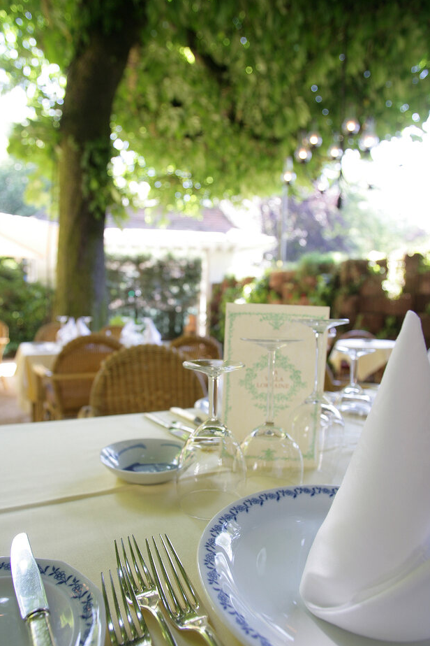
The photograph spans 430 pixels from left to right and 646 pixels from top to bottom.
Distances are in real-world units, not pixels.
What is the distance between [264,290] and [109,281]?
4528mm

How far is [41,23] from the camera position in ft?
11.8

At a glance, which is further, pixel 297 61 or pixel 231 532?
pixel 297 61

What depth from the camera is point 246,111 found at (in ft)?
14.5

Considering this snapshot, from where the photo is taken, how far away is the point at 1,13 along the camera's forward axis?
12.3 ft

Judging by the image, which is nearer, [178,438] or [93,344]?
[178,438]

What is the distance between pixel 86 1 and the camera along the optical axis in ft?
11.1

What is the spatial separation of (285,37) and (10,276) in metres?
8.10

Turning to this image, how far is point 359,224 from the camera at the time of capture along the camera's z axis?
21331 mm

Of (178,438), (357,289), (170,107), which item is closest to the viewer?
(178,438)

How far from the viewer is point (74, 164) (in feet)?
12.2

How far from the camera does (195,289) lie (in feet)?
36.8

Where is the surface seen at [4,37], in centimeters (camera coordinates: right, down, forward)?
(-192, -259, 391)

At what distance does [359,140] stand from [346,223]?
59.9ft

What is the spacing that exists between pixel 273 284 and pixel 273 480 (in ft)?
22.1

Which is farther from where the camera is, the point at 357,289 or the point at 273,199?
the point at 273,199

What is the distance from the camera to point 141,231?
363 inches

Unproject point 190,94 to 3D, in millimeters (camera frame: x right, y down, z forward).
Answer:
(-258, -2325, 4414)

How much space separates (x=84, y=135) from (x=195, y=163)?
152 cm

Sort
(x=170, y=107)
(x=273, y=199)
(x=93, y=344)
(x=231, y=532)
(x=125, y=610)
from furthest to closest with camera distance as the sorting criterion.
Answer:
(x=273, y=199)
(x=170, y=107)
(x=93, y=344)
(x=231, y=532)
(x=125, y=610)

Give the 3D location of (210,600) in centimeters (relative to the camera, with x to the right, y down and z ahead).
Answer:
(0, 25, 36)

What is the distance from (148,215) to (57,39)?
3355mm

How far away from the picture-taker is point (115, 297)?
10.6 m
